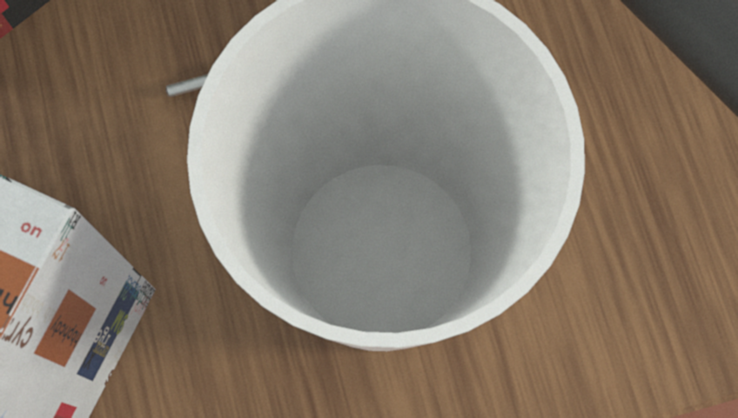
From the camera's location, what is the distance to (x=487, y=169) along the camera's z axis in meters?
0.293

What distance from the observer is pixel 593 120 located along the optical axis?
34.0cm

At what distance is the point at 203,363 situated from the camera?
319 millimetres

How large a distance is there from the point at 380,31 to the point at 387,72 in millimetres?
20

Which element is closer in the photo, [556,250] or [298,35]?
[556,250]

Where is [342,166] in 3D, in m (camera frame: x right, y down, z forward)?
(-0.008, -0.013, 0.327)

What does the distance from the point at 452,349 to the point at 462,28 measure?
11.0 cm

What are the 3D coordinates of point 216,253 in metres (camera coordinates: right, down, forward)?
(-0.033, 0.010, 0.226)

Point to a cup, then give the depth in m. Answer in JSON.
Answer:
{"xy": [385, 165], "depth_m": 0.332}

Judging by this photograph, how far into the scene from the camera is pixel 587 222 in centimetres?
33.1

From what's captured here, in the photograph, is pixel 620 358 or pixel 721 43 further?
pixel 620 358

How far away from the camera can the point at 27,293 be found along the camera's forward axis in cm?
23.0

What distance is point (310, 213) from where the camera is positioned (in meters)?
0.328

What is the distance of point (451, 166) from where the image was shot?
1.029 feet

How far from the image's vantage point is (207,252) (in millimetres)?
328

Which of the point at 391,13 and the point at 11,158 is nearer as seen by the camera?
the point at 391,13

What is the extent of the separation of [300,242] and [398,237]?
3.0 centimetres

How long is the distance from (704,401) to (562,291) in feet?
0.173
